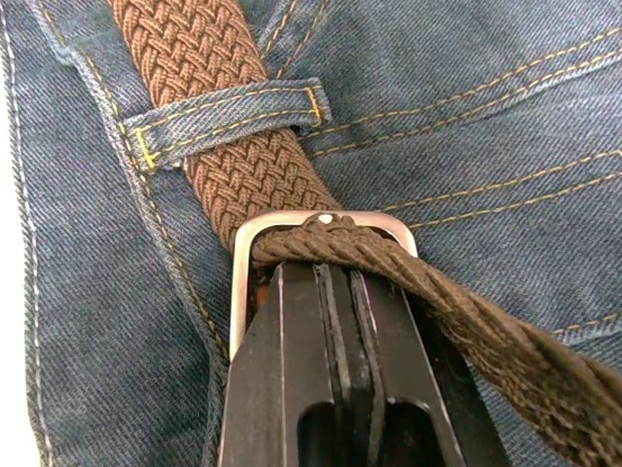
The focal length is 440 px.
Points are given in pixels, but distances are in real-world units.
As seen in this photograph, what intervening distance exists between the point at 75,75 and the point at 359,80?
7.4cm

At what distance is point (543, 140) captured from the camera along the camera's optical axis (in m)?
0.108

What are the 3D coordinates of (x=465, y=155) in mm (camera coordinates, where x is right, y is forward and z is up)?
(37, 108, 19)

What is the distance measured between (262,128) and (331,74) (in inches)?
1.07

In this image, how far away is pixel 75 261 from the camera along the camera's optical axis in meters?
0.096

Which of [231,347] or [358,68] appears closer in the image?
[231,347]

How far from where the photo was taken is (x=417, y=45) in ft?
0.387

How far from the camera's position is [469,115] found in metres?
0.112

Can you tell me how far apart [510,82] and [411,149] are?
0.032 metres

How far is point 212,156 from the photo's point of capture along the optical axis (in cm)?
9.8

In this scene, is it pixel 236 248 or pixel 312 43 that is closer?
pixel 236 248

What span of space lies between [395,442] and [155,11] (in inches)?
4.06

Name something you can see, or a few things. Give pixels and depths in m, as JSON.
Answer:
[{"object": "silver buckle", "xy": [240, 287], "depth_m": 0.081}]

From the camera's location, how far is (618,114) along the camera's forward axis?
0.362 feet

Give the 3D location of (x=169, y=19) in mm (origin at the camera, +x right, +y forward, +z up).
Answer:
(-33, 103, 50)

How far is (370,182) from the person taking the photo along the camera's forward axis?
107 millimetres

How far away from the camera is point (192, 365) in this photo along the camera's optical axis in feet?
0.294
